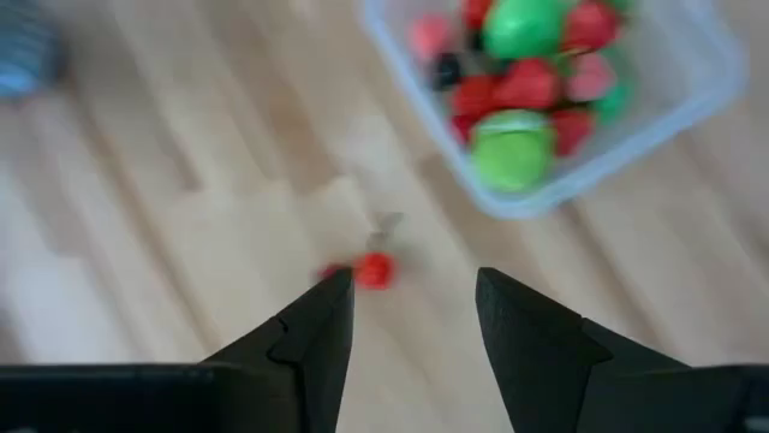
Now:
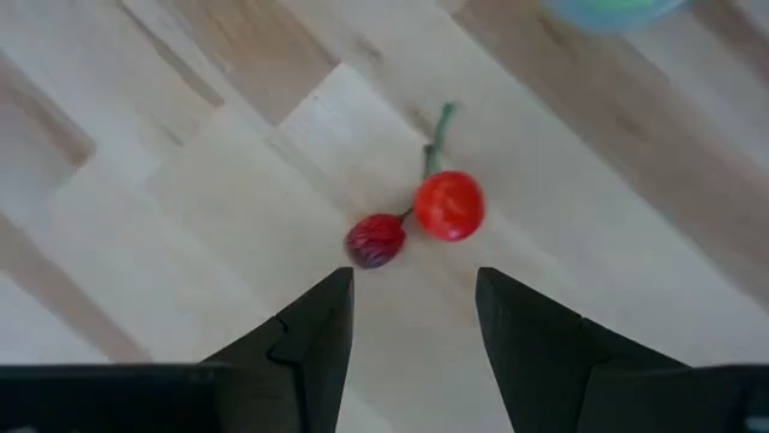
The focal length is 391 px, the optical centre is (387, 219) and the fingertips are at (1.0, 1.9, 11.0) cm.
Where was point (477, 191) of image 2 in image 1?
[389, 267]
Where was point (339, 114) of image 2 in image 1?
[334, 203]
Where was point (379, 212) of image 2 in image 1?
[337, 262]
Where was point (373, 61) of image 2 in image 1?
[359, 179]
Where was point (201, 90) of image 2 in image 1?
[266, 169]
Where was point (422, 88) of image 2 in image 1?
[384, 201]
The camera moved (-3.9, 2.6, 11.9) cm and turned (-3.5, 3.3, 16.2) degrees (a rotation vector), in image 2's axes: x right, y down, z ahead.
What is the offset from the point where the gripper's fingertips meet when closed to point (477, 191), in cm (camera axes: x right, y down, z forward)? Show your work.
Match in image 1: (389, 267)
Lens distortion: small
Without the rotation = (389, 267) rotated by (3.5, -3.3, -16.2) degrees = (377, 244)
Shift in x = 377 - 477 = -100 px
Pixels from centre = 377 - 387 = -10 px
Depth = (focal length * move right - pixels from centre * move ahead) / shift = (391 * (-3.9) - (-10) * 11.9) / (-100) = (-1524.9 - (-119)) / (-100) = -1405.9 / (-100) = 14.1 cm
Right of the camera = (x - centre x) * depth / focal length = (477 - 387) * 14.1 / 391 = 3.2 cm
Down from the camera = (y - centre y) * depth / focal length = (191 - 219) * 14.1 / 391 = -1.0 cm
From the fingertips = (right, down, depth) - fingertips = (3.2, -1.0, 14.1) - (1.0, 1.9, 11.0) = (2.2, -2.9, 3.1) cm
Between the fingers? no
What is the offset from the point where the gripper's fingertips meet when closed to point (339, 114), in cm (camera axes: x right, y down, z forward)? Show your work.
Match in image 1: (334, 203)
Lens distortion: small
Without the rotation = (334, 203) rotated by (3.5, -3.3, -16.2) degrees = (305, 198)
Shift in y = 198 - 114 = 84 px
Pixels from centre = 198 - 219 = -21 px
Depth = (focal length * move down - pixels from centre * move ahead) / shift = (391 * 2.6 - (-21) * 11.9) / 84 = (1016.6 - (-249.9)) / 84 = 1266.5 / 84 = 15.1 cm
Right of the camera = (x - centre x) * depth / focal length = (339 - 387) * 15.1 / 391 = -1.9 cm
Down from the camera = (y - centre y) * depth / focal length = (114 - 219) * 15.1 / 391 = -4.1 cm
From the fingertips = (right, down, depth) - fingertips = (-1.9, -4.1, 15.1) - (1.0, 1.9, 11.0) = (-2.9, -6.0, 4.1) cm
Between the fingers? no
